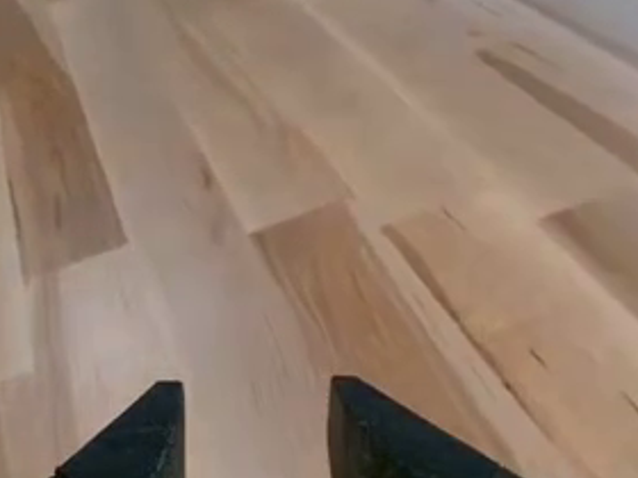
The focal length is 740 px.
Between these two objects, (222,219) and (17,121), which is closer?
(222,219)

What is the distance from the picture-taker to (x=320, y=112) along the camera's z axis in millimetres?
345

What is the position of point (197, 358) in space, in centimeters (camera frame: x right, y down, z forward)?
(-4.0, 3.9, 23.9)

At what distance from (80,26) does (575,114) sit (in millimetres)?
297

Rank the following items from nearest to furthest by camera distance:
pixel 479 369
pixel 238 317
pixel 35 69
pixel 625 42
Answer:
1. pixel 479 369
2. pixel 238 317
3. pixel 625 42
4. pixel 35 69

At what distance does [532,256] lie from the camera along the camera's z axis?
262 mm

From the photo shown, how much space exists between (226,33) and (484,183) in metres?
0.195

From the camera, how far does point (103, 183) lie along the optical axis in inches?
12.66

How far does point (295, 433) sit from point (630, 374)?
0.095m

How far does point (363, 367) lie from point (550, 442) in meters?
0.055

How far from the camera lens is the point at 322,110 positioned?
346mm

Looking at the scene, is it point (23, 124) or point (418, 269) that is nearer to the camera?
point (418, 269)

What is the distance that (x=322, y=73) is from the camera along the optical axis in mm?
372

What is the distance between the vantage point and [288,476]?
20.4 cm

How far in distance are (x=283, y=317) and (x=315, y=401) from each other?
3.7 centimetres

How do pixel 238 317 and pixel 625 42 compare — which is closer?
pixel 238 317

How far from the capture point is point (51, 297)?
0.881 ft

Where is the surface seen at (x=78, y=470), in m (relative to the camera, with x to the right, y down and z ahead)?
(-0.024, 0.023, 0.070)

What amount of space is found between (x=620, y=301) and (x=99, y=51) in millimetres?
314

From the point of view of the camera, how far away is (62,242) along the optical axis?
293 millimetres

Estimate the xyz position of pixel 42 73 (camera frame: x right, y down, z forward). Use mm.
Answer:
(-160, -96, 412)

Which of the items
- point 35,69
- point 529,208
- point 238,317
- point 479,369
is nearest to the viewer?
point 479,369

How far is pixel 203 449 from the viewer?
0.212 metres
